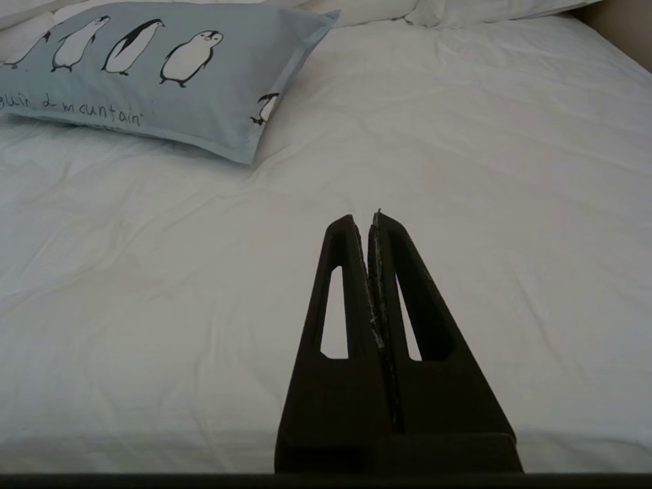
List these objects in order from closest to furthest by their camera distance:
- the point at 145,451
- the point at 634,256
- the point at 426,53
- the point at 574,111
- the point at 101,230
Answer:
the point at 145,451 → the point at 634,256 → the point at 101,230 → the point at 574,111 → the point at 426,53

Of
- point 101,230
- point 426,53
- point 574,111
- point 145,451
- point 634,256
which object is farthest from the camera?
point 426,53

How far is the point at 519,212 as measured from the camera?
513 mm

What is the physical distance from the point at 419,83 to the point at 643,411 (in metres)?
0.636

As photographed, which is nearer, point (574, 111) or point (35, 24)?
point (574, 111)

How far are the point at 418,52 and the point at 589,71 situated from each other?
0.327 metres

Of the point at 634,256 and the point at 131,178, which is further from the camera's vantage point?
the point at 131,178

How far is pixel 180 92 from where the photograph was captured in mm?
626

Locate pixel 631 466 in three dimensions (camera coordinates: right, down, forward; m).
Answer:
(0.234, 0.170, 0.324)

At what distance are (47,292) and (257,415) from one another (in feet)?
0.933

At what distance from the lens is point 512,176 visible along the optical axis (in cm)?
56.6

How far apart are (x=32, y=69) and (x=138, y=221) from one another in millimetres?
404

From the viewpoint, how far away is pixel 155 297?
461mm

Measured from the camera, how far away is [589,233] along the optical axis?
18.76 inches

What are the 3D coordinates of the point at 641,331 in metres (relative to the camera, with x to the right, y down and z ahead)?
(0.288, 0.080, 0.386)

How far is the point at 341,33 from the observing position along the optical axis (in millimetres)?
1031

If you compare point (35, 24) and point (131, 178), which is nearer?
point (131, 178)

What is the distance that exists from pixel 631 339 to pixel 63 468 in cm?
51.3

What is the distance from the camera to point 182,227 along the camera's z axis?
1.782 ft

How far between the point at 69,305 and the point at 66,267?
6.6 centimetres

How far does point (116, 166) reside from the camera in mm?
667

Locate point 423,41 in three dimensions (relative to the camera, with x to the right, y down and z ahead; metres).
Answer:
(0.216, -0.452, 0.959)

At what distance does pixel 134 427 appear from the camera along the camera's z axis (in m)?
0.373
